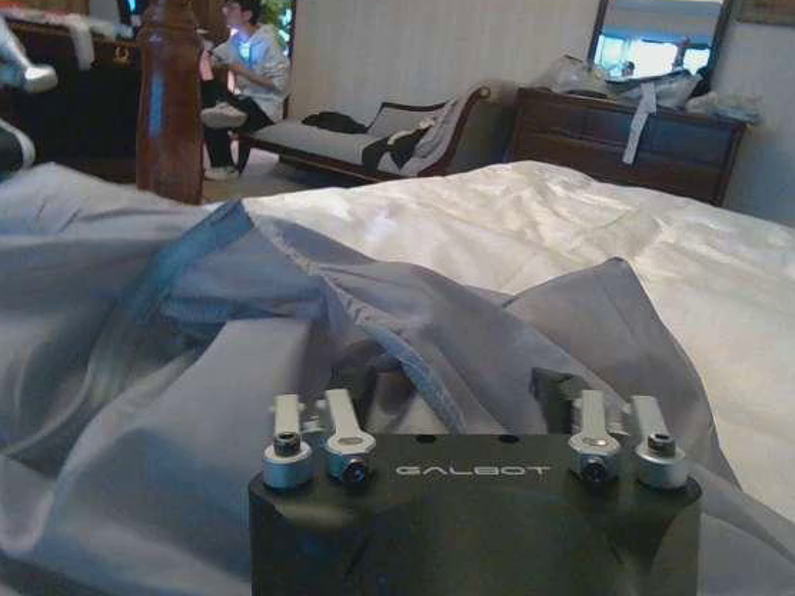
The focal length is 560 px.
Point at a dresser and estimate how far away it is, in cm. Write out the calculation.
Position in the image: (685, 153)
Endpoints: (516, 118), (733, 164)
Apparent span = sqrt((733 - 516)^2 + (164 - 118)^2) = 222 px
Real span ≈ 114.1 cm
Depth = focal length * real span / apparent span = 560 * 114.1 / 222 = 287.8 cm
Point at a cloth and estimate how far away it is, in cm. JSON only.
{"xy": [259, 53], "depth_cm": 365.1}
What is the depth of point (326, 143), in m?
3.595
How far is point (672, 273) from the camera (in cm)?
75.4
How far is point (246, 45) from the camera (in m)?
3.636
